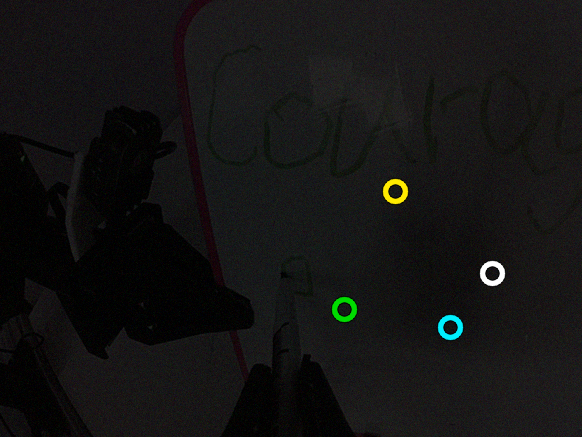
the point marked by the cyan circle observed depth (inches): 4.9
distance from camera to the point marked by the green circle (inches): 5.8
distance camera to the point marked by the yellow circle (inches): 4.3
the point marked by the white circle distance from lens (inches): 4.2
